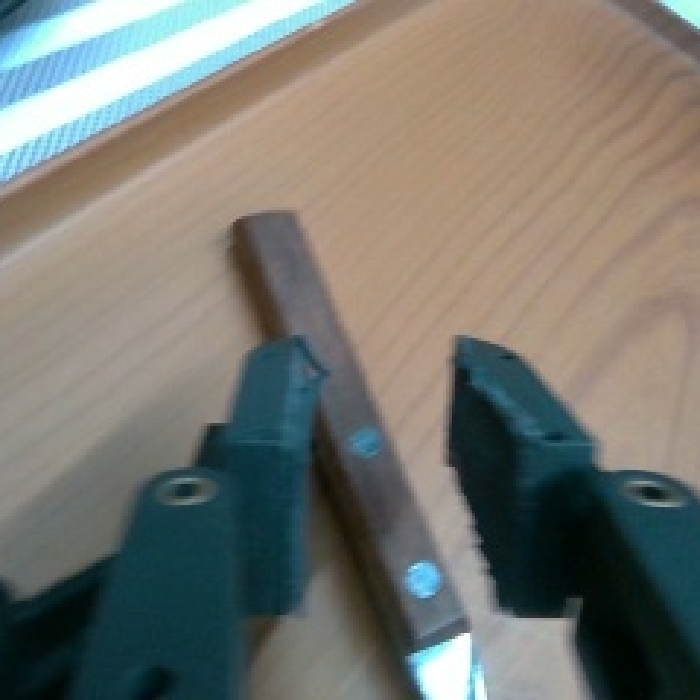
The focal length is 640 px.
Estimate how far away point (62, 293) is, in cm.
13.3
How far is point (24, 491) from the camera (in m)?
0.11
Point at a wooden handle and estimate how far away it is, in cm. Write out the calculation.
Pixel: (363, 473)
Endpoints: (257, 216), (434, 642)
Span in pixels = sqrt((434 - 257)^2 + (642 - 216)^2) = 461 px
True span: about 9.9 cm
Depth = focal length * true span / span in pixels = 640 * 9.9 / 461 = 13.7 cm
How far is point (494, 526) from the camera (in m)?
0.08
